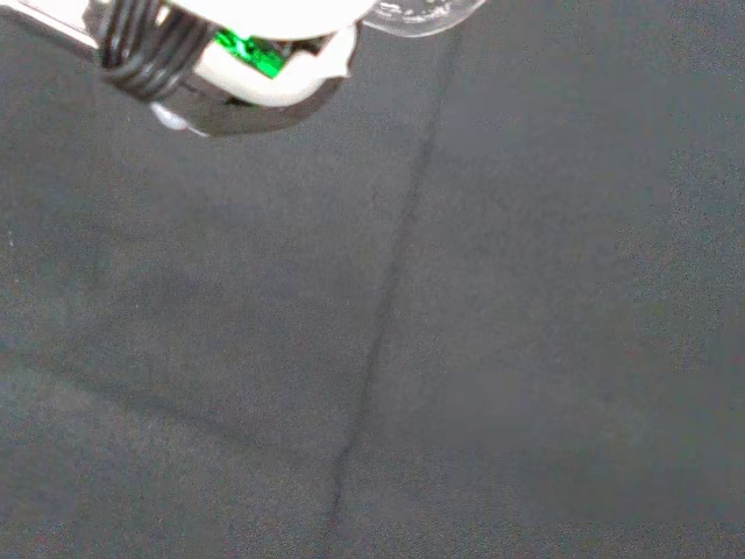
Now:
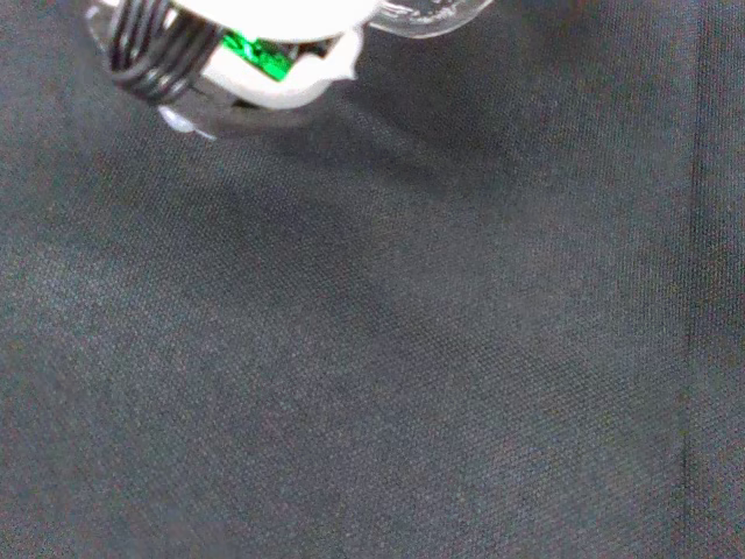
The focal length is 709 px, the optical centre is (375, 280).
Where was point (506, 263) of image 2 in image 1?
[274, 399]
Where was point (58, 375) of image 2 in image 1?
[57, 440]
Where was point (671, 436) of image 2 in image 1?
[332, 484]
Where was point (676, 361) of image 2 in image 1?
[343, 451]
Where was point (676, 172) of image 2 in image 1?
[363, 359]
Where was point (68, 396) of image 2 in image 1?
[60, 450]
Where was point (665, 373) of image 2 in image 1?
[336, 456]
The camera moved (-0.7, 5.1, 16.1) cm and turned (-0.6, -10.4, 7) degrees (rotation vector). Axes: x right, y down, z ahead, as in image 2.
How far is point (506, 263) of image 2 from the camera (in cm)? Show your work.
Match in image 1: (274, 399)
Lens distortion: small
Corrected for the turn = (274, 399) rotated by (0.6, 10.4, -7) degrees = (418, 394)
Parallax in y = 394 - 263 = 131 px
Pixels from centre = 394 - 280 = 114 px
Depth = (focal length * move down - pixels from centre * move ahead) / parallax = (709 * 5.1 - 114 * 16.1) / 131 = (3615.9 - 1835.4) / 131 = 1780.5 / 131 = 13.6 cm
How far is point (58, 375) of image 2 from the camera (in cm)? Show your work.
Match in image 1: (57, 440)
Lens distortion: small
Corrected for the turn = (57, 440) rotated by (0.6, 10.4, -7) degrees = (221, 451)
Parallax in x = 221 - 58 = 163 px
Pixels from centre = 221 - 375 = -154 px
Depth = (focal length * move right - pixels from centre * move ahead) / parallax = (709 * (-0.7) - (-154) * 16.1) / 163 = (-496.3 - (-2479.4)) / 163 = 1983.1 / 163 = 12.2 cm
